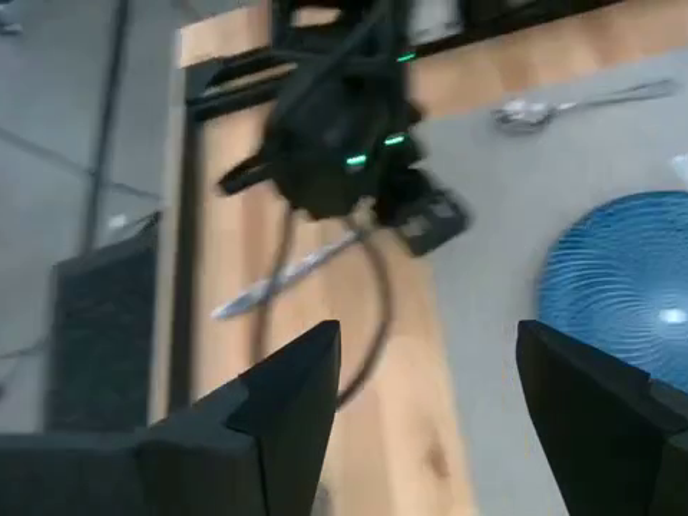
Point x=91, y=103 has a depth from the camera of 209 cm.
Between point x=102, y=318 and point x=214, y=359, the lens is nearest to point x=214, y=359.
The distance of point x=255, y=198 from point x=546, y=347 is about 47 cm.
